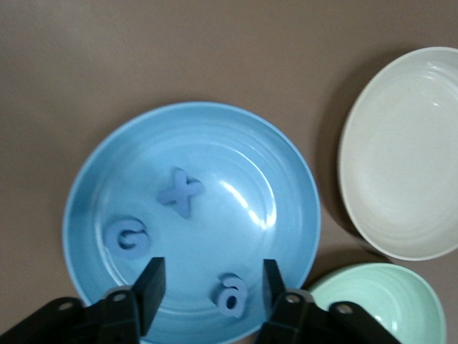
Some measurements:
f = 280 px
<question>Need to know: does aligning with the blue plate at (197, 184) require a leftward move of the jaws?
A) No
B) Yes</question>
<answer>B</answer>
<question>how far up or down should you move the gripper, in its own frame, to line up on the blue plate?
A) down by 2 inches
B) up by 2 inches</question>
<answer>B</answer>
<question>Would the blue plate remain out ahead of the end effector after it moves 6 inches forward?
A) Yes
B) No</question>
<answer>B</answer>
